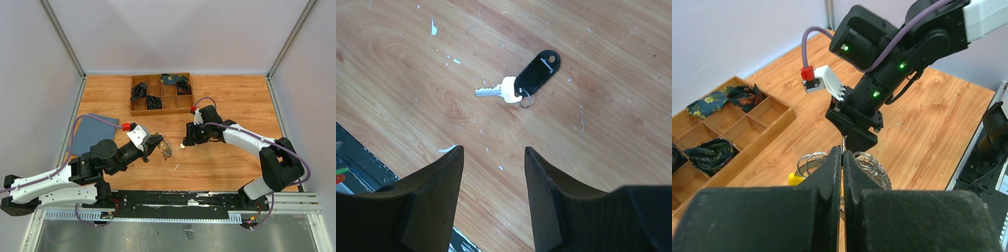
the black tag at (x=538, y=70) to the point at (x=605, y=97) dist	6 centimetres
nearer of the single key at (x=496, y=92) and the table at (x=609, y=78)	The table
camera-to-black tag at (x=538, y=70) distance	18 centimetres
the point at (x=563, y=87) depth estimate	18 centimetres
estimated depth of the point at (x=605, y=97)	17 centimetres
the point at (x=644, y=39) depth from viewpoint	15 centimetres
